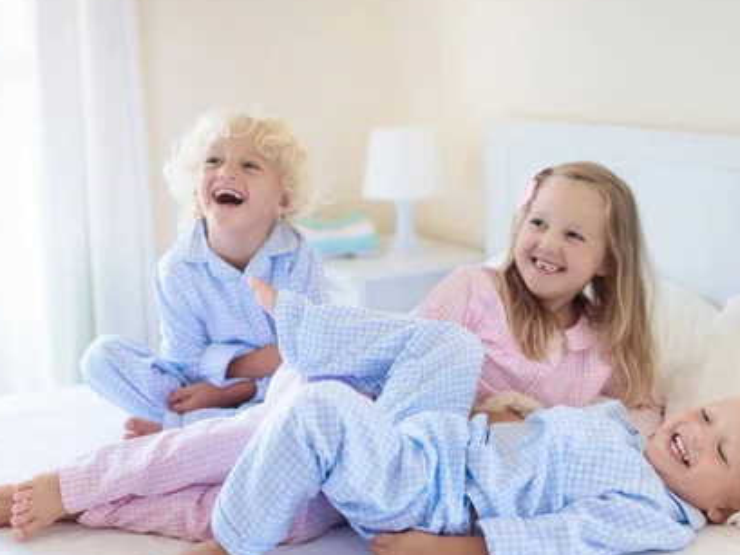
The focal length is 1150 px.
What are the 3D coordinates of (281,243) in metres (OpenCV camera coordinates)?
(-0.18, -0.07, 2.36)

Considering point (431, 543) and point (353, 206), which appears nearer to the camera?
point (431, 543)

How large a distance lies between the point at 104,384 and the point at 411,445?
83 cm

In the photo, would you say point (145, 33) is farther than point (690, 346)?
Yes

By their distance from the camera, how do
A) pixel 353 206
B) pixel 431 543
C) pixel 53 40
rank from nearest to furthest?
pixel 431 543, pixel 53 40, pixel 353 206

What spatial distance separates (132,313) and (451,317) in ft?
4.45

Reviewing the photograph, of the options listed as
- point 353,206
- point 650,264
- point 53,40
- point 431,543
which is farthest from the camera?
point 353,206

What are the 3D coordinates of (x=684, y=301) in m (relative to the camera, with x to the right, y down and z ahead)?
(0.64, 0.05, 2.34)

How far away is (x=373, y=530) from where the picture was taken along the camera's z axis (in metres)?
1.67

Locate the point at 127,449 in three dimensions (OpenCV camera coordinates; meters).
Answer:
(-0.39, 0.28, 1.84)

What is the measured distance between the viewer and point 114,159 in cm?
313

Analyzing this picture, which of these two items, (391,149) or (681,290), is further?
(391,149)

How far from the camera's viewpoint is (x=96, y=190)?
3.12 m

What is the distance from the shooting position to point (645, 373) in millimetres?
2096

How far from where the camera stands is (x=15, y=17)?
3.01m

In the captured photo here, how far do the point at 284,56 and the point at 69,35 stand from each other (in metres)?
0.67

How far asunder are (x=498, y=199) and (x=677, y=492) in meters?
1.38

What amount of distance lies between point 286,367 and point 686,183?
100cm

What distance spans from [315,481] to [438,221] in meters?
1.96

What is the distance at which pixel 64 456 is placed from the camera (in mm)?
2072

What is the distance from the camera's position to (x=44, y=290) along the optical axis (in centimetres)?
311

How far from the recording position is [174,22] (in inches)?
127

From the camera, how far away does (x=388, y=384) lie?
1835 millimetres
